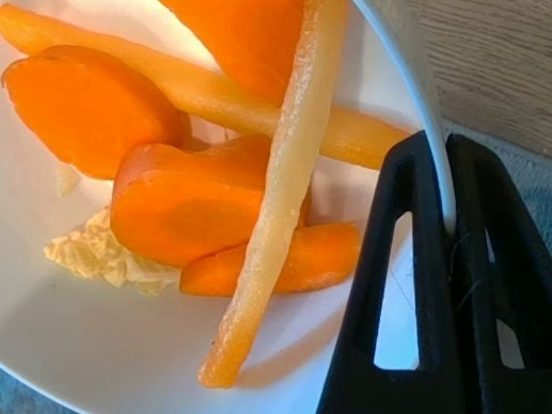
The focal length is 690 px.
depth from camera for the surface at [122, 380]
Round it. 16 cm.
Give the depth of the surface at [113, 359] relative to the camera. Round it. 16 cm.
What distance separates the surface at [60, 203] from the camera? Round it. 17 cm.
Find the distance between the surface at [123, 348] and the camera. Round it. 16 cm.
